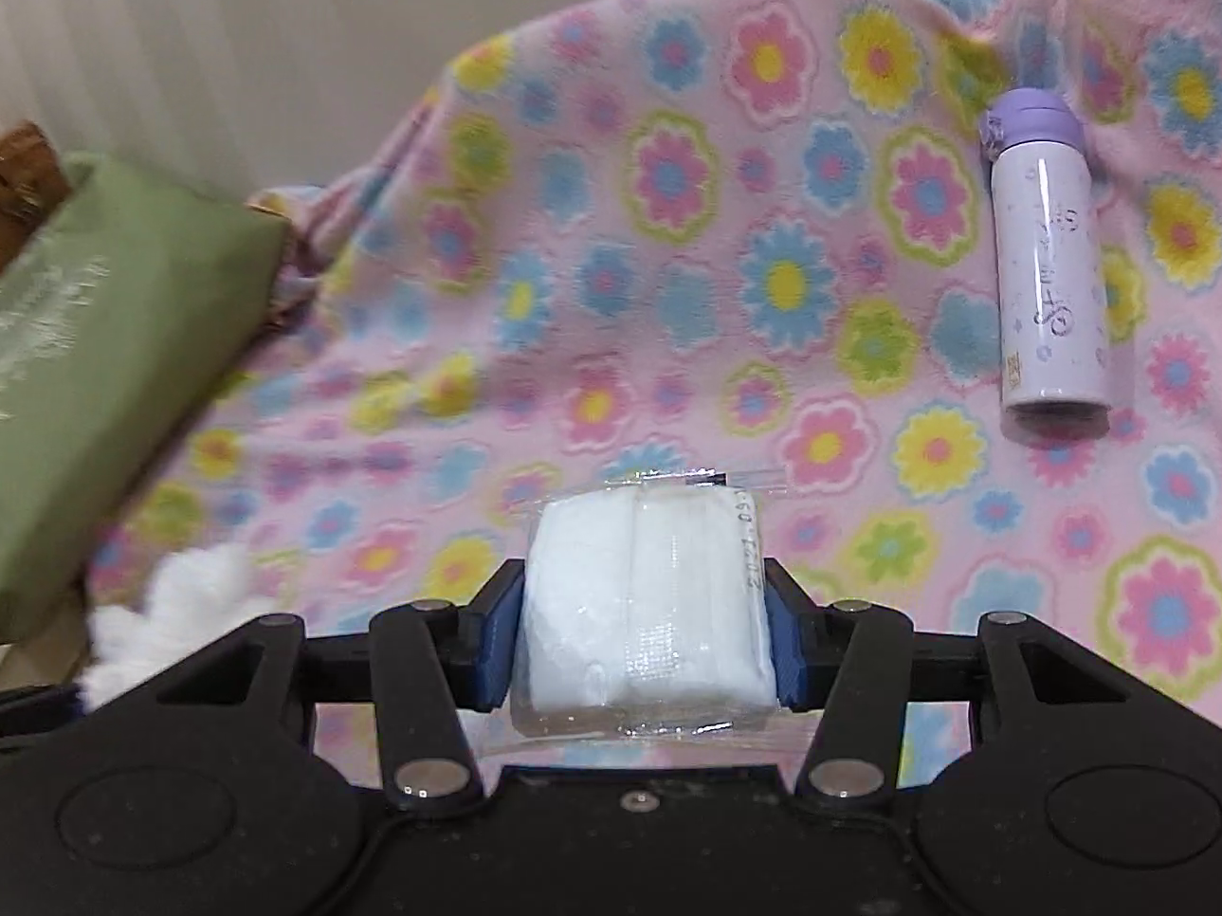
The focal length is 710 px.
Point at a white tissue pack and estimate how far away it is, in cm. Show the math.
Position in the image: (644, 617)
Edge pixels: (522, 607), (763, 607)
Size in the image = 763 - 522 = 241 px
True size ≈ 4.2 cm
Distance = focal length · true size / size in the image = 710 · 4.2 / 241 = 12.4 cm
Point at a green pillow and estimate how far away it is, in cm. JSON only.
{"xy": [44, 447], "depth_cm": 39.6}
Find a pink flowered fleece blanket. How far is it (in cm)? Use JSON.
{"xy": [685, 220], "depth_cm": 44.5}
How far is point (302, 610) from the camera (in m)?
0.406
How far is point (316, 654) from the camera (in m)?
0.084
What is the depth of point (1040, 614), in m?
0.265
